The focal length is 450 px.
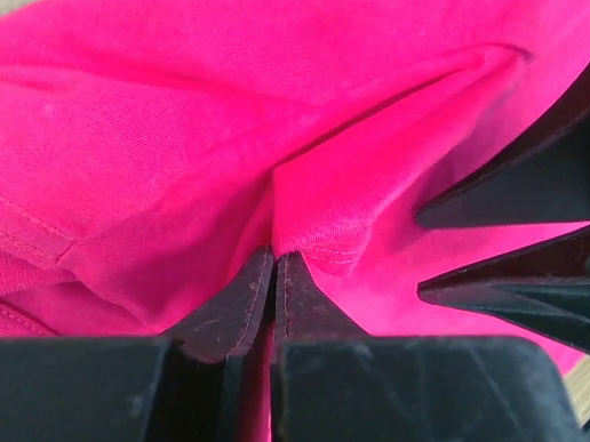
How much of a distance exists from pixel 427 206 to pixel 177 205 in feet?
0.38

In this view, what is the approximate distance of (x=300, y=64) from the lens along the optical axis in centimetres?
15.0

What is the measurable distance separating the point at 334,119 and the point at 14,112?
0.340 ft

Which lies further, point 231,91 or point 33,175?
point 231,91

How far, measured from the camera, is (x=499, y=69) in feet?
0.67

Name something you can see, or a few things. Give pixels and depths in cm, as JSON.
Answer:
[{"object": "red cloth", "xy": [304, 97], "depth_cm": 15.4}]

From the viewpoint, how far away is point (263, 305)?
9.7 cm

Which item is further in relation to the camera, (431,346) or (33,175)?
(33,175)

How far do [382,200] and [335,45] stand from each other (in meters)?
0.06

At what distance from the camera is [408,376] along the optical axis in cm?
3.3

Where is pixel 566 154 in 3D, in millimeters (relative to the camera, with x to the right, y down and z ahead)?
(100, -24, 162)

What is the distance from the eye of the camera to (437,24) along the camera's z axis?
182 millimetres

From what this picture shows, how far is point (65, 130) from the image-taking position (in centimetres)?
10.8

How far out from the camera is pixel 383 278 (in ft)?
0.71

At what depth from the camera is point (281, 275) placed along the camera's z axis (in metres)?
0.11

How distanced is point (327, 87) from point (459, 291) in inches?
3.65

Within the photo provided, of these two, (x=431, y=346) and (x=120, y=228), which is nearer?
(x=431, y=346)

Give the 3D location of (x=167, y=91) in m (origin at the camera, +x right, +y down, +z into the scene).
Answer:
(-0.037, -0.037, 0.127)
